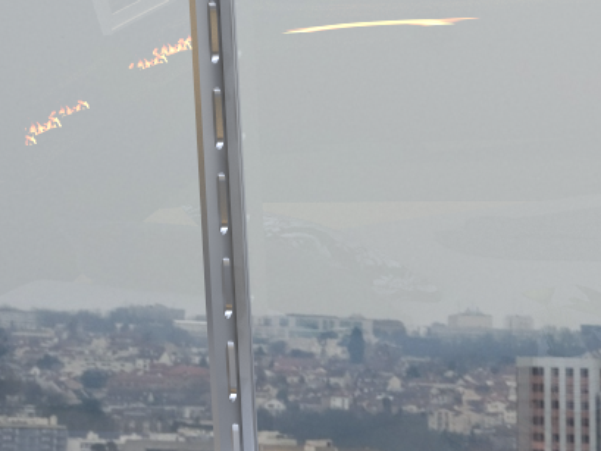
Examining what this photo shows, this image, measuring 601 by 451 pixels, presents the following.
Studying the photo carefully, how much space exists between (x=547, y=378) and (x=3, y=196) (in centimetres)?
200

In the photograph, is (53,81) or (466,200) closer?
(466,200)

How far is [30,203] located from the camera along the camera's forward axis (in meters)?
4.68

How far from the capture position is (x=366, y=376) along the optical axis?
14.6 ft

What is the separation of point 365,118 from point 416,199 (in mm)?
314

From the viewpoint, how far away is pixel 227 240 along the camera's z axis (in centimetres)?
458

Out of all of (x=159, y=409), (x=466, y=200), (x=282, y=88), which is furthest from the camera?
(x=159, y=409)

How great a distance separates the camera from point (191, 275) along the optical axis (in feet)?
15.4

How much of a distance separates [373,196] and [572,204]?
0.67m

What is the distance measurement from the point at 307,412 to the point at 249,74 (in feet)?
3.91

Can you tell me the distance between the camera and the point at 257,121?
4530 mm

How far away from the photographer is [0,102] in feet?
15.2

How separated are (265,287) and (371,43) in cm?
96

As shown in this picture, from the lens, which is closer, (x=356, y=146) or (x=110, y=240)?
(x=356, y=146)

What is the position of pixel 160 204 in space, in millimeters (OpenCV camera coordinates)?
(-501, -73, 4664)

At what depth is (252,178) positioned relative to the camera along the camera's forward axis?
4584 mm

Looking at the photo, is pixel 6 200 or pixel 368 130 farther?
pixel 6 200

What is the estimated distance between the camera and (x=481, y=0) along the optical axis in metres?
4.01

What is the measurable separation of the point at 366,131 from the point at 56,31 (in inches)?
46.7

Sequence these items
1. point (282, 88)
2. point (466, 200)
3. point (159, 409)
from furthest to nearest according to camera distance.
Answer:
point (159, 409) → point (282, 88) → point (466, 200)

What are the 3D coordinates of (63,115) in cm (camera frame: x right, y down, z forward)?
(-85, -40, 462)

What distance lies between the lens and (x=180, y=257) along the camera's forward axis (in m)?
4.69

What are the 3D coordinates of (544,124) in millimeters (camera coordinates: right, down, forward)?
(721, -304, 3963)
